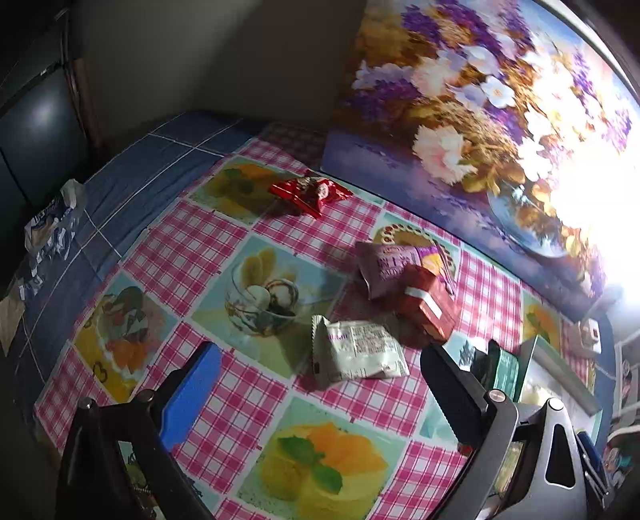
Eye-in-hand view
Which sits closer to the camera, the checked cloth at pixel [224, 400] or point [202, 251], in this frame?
Looks like the checked cloth at pixel [224, 400].

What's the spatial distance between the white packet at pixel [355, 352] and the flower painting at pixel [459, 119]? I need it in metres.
I'd say 0.288 metres.

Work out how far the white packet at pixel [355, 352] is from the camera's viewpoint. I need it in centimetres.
I'd estimate 20.0 centimetres.

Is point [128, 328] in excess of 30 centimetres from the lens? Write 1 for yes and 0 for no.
0

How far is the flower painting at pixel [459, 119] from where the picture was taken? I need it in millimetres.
About 215 millimetres from the camera.

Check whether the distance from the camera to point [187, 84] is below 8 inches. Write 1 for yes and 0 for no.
0

